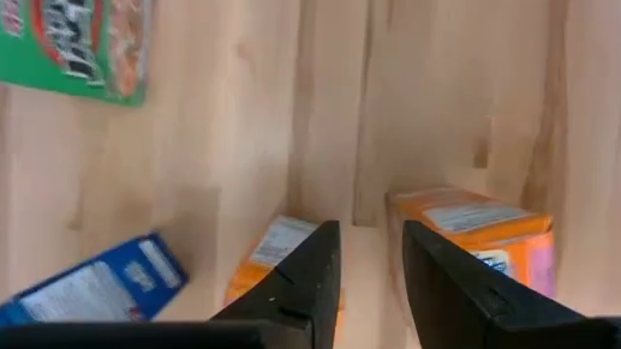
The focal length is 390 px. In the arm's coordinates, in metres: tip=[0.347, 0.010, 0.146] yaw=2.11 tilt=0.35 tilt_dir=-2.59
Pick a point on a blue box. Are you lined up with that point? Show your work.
Blue box: pixel (119, 287)
Spot straight below the gripper: (360, 200)
Offset right in the picture ≈ -0.120 m
Offset up in the picture ≈ -0.038 m
Picture right, in the arm's axes = (cos(yaw), sin(yaw)) = (cos(2.11), sin(2.11)) = (-0.513, 0.858)
Picture up, in the arm's axes = (-sin(yaw), cos(yaw)) = (-0.858, -0.513)
Move = offset right * picture right + offset up * picture up = -0.120 * (-0.513, 0.858) + (-0.038) * (-0.858, -0.513) = (0.094, -0.083) m
New position = tip + move = (0.347, 0.010) + (0.094, -0.083) = (0.441, -0.073) m
Distance to move = sqrt(0.094^2 + (-0.083)^2) = 0.125 m
Lined up (within 0.02 m)? 0.125 >= 0.02, so no
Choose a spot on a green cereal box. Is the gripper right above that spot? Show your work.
Green cereal box: pixel (58, 14)
Spot straight below the gripper: (360, 200)
Offset right in the picture ≈ -0.133 m
Offset up in the picture ≈ 0.086 m
Picture right, in the arm's axes = (cos(yaw), sin(yaw)) = (cos(2.11), sin(2.11)) = (-0.513, 0.858)
Picture up, in the arm's axes = (-sin(yaw), cos(yaw)) = (-0.858, -0.513)
Move = offset right * picture right + offset up * picture up = -0.133 * (-0.513, 0.858) + 0.086 * (-0.858, -0.513) = (-0.006, -0.158) m
New position = tip + move = (0.347, 0.010) + (-0.006, -0.158) = (0.341, -0.148) m
Distance to move = sqrt((-0.006)^2 + (-0.158)^2) = 0.158 m
Lined up (within 0.02 m)? 0.158 >= 0.02, so no
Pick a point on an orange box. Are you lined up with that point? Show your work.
Orange box: pixel (503, 233)
Spot straight below the gripper: (360, 200)
Offset right in the picture ≈ 0.047 m
Offset up in the picture ≈ -0.003 m
Picture right, in the arm's axes = (cos(yaw), sin(yaw)) = (cos(2.11), sin(2.11)) = (-0.513, 0.858)
Picture up, in the arm's axes = (-sin(yaw), cos(yaw)) = (-0.858, -0.513)
Move = offset right * picture right + offset up * picture up = 0.047 * (-0.513, 0.858) + (-0.003) * (-0.858, -0.513) = (-0.022, 0.042) m
New position = tip + move = (0.347, 0.010) + (-0.022, 0.042) = (0.325, 0.052) m
Distance to move = sqrt((-0.022)^2 + 0.042^2) = 0.047 m
Lined up (within 0.02 m)? 0.047 >= 0.02, so no
